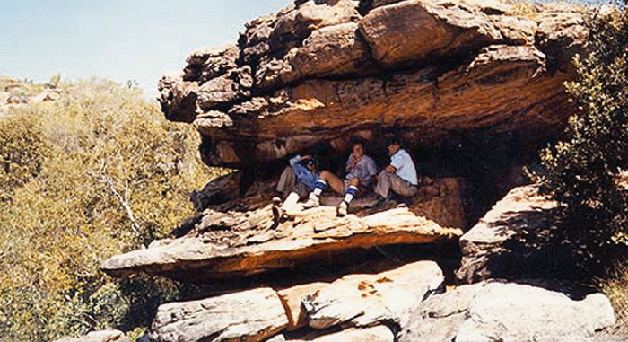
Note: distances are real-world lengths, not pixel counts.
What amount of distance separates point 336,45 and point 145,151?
16.1 meters

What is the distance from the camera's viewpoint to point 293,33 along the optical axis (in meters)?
11.6

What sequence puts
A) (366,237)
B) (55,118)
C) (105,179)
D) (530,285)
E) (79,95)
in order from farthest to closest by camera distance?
(79,95)
(55,118)
(105,179)
(366,237)
(530,285)

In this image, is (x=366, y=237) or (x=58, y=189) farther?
(x=58, y=189)

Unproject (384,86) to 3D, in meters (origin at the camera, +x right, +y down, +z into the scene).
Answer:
(1.66, -1.99, 10.98)

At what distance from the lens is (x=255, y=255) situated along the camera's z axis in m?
10.5

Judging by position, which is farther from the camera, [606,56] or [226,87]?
[226,87]

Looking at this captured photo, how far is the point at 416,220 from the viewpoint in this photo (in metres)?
10.8

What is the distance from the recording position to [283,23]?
1180cm

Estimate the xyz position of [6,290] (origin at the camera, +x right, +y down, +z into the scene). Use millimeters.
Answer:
(-11562, 4490, 17531)

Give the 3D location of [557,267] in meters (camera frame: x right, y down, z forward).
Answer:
(4.46, 1.78, 8.54)

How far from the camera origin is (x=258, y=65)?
12.2m

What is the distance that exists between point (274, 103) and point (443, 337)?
22.0 ft

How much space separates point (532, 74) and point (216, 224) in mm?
8117

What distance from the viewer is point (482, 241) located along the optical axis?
31.2 feet

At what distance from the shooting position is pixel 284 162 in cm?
1323

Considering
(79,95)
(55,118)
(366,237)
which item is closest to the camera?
(366,237)

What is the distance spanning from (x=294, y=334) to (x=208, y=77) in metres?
7.39

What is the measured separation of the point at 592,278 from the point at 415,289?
338 centimetres

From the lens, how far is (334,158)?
42.4 feet

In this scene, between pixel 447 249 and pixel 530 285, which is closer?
pixel 530 285

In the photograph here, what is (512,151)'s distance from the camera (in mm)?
12305

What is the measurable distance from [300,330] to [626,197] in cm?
694
